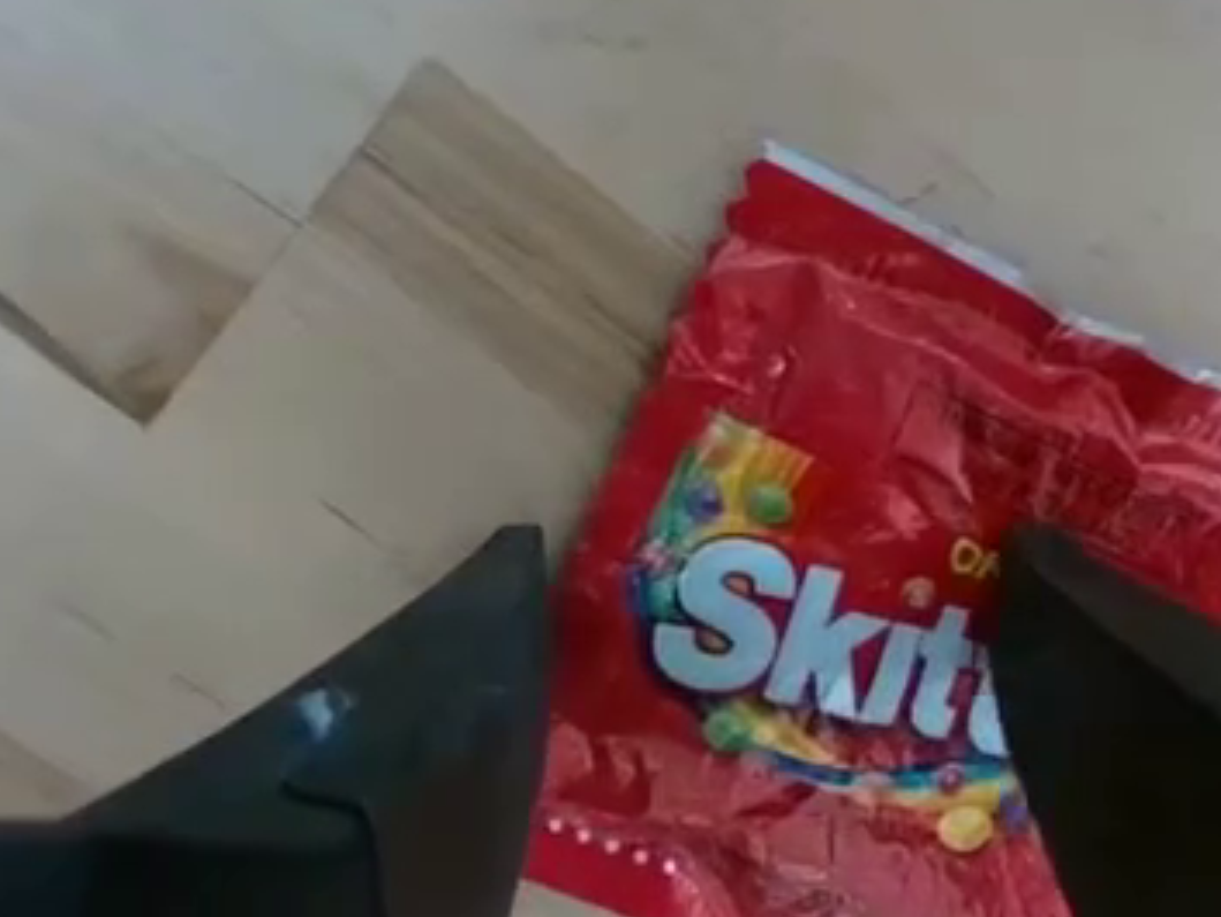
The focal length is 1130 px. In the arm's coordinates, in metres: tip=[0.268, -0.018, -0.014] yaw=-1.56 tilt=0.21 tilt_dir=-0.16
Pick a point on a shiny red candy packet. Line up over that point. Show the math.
Shiny red candy packet: pixel (883, 410)
Spot straight below the gripper: (798, 590)
Error right in the image ≈ 0.007 m
Error up in the image ≈ 0.018 m
Image right, in the arm's axes = (cos(yaw), sin(yaw)) = (cos(-1.56), sin(-1.56)) = (0.011, -1.000)
Image up, in the arm's axes = (-sin(yaw), cos(yaw)) = (1.000, 0.011)
Move = error right · image right + error up · image up = 0.007 · (0.011, -1.000) + 0.018 · (1.000, 0.011) = (0.018, -0.007) m
New position = tip + move = (0.268, -0.018) + (0.018, -0.007) = (0.286, -0.025) m
Length of the move = √(0.018² + (-0.007)²) = 0.019 m
Lined up before moving (within 0.02 m)? 0.019 < 0.02, so yes
